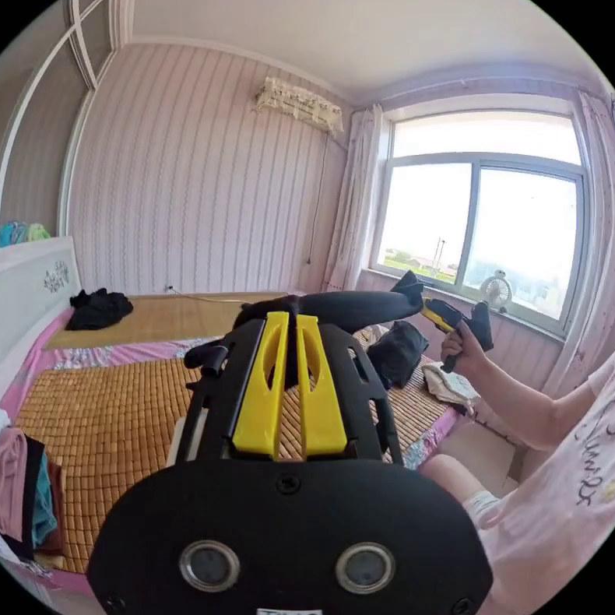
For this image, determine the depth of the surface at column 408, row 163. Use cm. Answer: 209.2 cm.
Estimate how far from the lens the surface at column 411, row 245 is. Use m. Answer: Approximately 2.177 m.
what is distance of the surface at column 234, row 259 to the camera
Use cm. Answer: The depth is 213.9 cm.
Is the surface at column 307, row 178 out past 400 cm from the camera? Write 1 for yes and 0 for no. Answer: 0
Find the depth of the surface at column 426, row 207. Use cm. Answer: Its depth is about 199.0 cm.
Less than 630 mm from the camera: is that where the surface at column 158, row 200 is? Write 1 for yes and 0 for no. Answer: 0
